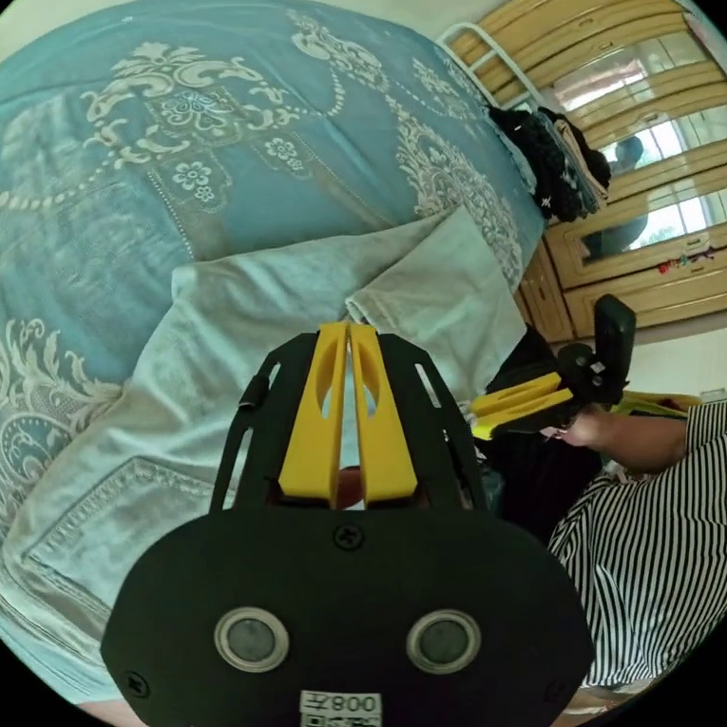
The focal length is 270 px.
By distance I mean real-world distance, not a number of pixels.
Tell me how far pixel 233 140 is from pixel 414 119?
0.491m

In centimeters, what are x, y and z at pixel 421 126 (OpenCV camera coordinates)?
(15.5, -58.1, 49.3)

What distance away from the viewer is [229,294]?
230mm

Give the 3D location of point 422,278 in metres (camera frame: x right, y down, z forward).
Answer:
(0.091, -0.127, 0.388)

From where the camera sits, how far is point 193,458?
20.2 cm

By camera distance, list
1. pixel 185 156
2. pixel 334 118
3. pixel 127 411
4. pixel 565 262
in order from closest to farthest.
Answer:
pixel 127 411 < pixel 185 156 < pixel 334 118 < pixel 565 262

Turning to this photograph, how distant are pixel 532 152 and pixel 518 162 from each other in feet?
0.279

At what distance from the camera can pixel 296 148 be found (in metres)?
0.310

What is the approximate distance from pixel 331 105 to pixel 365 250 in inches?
13.20

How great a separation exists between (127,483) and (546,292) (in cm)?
223.4

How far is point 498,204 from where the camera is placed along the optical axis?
660 mm

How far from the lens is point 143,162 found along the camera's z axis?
192mm

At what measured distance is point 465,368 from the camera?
43.6 centimetres

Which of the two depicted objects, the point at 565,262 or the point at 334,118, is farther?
the point at 565,262

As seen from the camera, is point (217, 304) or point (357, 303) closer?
point (217, 304)

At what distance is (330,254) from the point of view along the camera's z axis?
0.298m

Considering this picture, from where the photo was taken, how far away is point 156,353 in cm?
18.8

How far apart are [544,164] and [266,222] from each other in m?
1.195

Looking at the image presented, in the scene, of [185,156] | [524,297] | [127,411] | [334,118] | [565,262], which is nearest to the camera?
[127,411]

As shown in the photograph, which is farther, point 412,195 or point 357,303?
point 412,195

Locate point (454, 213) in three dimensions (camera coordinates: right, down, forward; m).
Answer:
(0.177, -0.279, 0.440)

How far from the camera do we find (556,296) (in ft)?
5.295

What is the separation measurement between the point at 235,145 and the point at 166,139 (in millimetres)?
97
